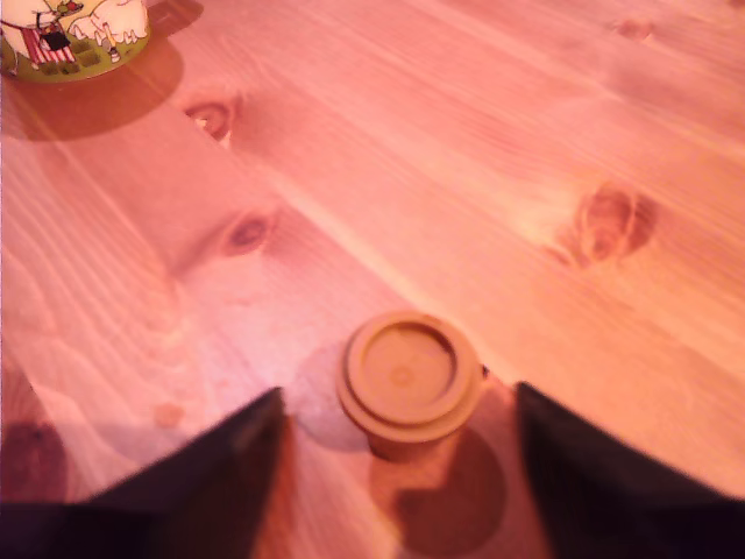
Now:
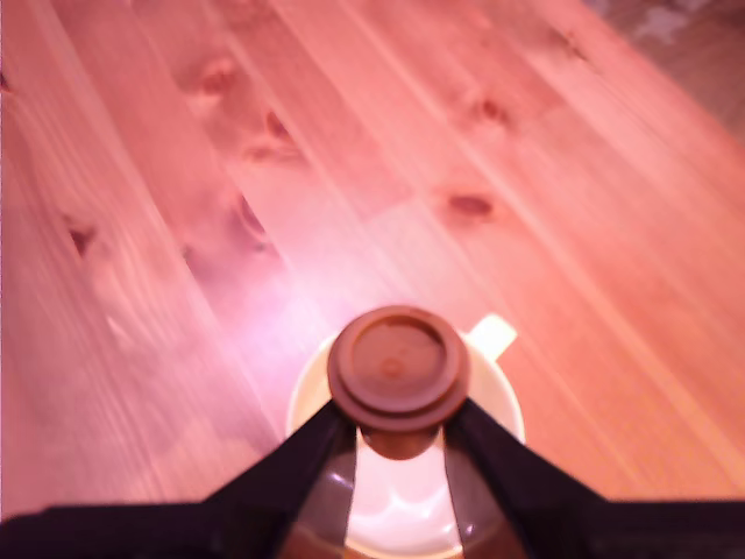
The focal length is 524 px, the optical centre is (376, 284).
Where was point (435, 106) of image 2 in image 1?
out of view
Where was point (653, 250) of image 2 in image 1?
out of view
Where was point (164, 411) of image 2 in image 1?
out of view
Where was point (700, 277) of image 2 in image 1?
out of view
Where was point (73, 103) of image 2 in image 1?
out of view
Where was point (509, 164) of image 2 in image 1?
out of view
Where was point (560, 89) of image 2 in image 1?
out of view
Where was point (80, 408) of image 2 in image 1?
out of view
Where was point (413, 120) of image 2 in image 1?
out of view
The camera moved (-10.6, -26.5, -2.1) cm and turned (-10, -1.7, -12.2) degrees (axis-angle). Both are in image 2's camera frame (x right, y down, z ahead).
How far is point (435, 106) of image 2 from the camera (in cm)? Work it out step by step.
Match in image 1: out of view, so can't triangulate
Depth ≈ 35.6 cm
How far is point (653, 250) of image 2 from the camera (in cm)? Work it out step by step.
Match in image 1: out of view, so can't triangulate
Depth ≈ 31.4 cm
